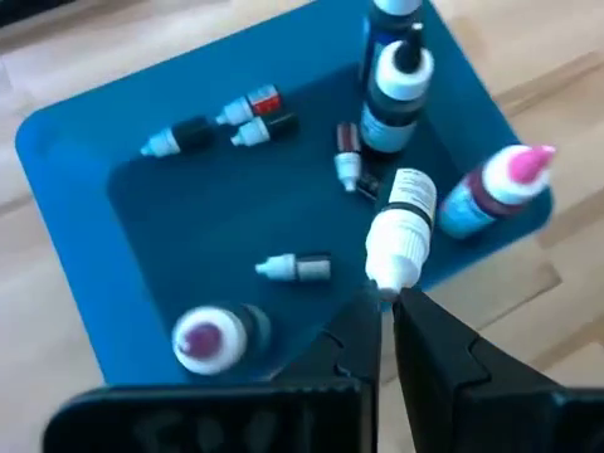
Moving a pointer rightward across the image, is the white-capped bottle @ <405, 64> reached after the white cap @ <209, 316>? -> Yes.
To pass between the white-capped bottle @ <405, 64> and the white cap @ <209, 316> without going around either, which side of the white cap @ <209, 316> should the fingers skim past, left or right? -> Right.
